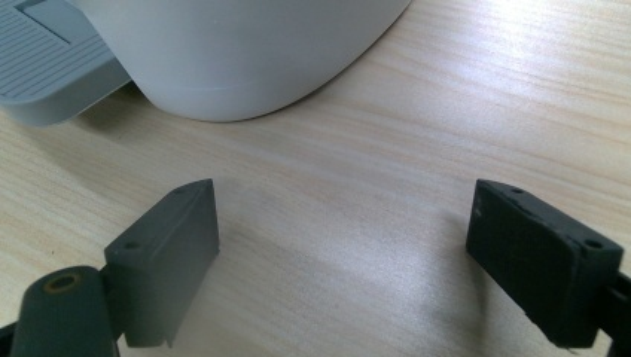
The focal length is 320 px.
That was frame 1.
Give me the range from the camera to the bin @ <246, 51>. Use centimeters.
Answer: 11.7 centimetres.
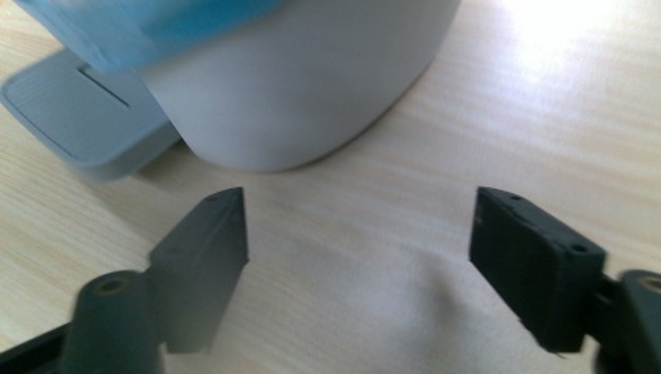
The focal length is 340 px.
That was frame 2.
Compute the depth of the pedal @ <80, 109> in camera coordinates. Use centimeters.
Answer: 12.6 centimetres.
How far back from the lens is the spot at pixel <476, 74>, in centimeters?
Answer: 17.3 centimetres.
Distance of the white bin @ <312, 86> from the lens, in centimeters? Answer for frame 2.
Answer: 11.4 centimetres.
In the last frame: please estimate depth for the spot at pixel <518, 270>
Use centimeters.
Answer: 7.9 centimetres.
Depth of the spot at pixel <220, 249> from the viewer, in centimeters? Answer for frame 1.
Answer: 12.2 centimetres.
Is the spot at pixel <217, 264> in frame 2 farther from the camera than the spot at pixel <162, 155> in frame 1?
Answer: No.
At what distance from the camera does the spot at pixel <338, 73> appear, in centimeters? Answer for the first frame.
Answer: 15.7 centimetres.
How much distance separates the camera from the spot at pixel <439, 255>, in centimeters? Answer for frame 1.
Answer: 12.0 centimetres.
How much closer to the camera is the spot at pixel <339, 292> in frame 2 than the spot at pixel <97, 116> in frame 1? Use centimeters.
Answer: 3.1 centimetres.
